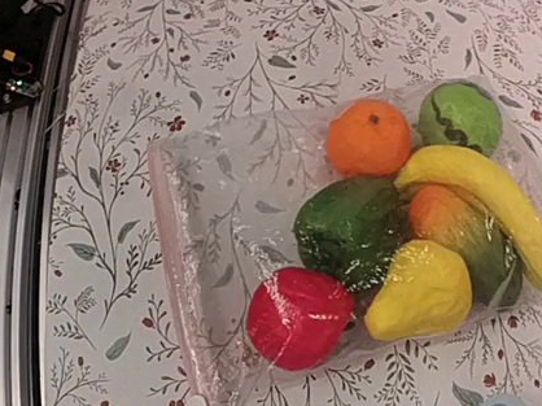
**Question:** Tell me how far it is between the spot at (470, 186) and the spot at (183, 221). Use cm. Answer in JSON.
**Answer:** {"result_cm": 24.5}

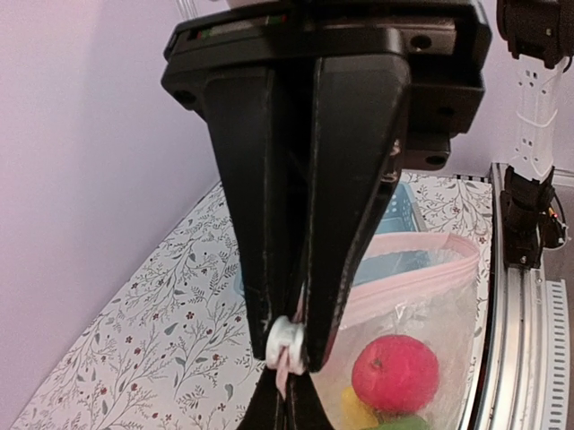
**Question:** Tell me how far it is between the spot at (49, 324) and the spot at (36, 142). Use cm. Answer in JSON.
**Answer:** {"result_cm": 37.4}

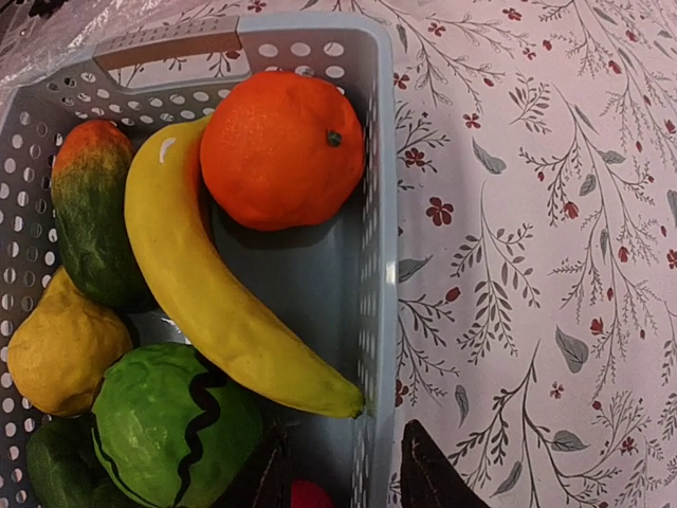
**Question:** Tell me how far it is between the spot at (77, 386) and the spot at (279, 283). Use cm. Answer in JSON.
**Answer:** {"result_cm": 12.2}

